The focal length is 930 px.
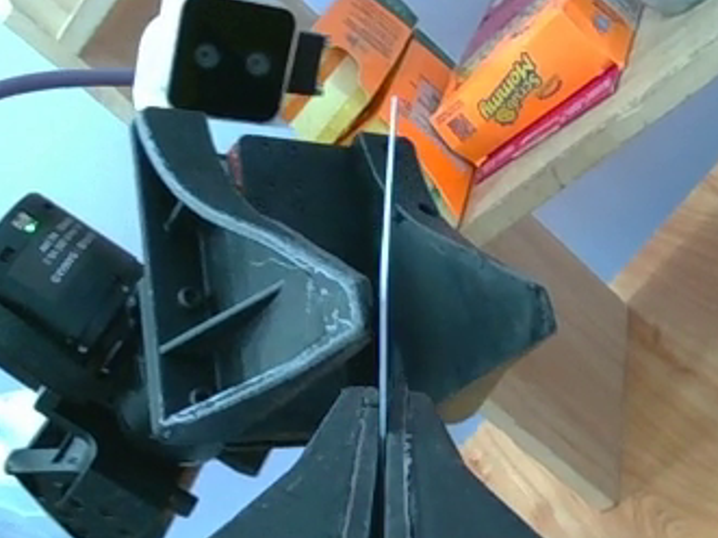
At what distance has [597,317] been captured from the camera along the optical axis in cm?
69.3

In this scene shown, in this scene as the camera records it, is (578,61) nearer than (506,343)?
No

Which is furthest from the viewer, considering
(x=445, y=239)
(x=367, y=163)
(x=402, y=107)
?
(x=402, y=107)

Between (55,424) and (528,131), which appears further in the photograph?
(528,131)

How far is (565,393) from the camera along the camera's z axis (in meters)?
0.610

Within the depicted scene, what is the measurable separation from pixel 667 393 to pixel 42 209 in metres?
0.440

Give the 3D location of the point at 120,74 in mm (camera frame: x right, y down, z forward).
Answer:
(-92, -75, 366)

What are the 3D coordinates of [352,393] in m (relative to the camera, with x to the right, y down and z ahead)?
(-0.001, 0.019, 0.142)

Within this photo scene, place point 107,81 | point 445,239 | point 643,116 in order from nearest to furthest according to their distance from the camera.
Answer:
point 445,239 < point 107,81 < point 643,116

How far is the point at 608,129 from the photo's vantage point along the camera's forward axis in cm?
42.6

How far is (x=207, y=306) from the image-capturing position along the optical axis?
26.3 cm

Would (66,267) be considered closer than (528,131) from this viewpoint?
Yes

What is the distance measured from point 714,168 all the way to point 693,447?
1.179 ft

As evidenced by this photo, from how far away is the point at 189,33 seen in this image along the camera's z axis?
12.29 inches

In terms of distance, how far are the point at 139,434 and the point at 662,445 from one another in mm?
360

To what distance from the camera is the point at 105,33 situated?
1.564 ft

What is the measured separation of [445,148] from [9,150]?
40.2 centimetres

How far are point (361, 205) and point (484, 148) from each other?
0.206m

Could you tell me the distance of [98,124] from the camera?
741mm

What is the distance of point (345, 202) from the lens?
30.9 centimetres

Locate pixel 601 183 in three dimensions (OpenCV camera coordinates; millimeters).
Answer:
(219, -77, 836)

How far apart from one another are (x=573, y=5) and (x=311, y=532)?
0.406 meters

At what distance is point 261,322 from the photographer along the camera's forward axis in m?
0.236
